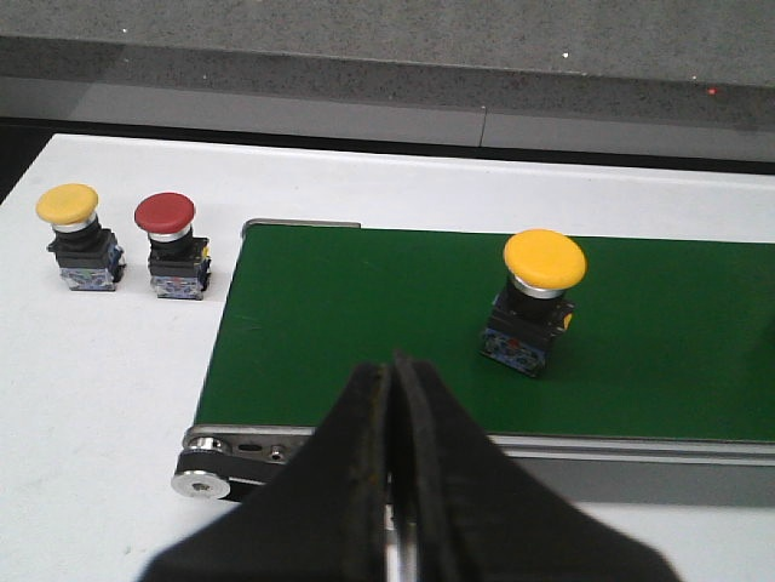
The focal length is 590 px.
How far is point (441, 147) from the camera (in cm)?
58.3
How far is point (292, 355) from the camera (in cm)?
32.9
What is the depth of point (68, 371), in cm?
39.3
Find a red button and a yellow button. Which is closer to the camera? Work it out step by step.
Red button: at (165, 212), depth ≈ 39.7 cm
Yellow button: at (547, 261), depth ≈ 28.3 cm
Comparison: 28.3 < 39.7
Closer to the camera: yellow button
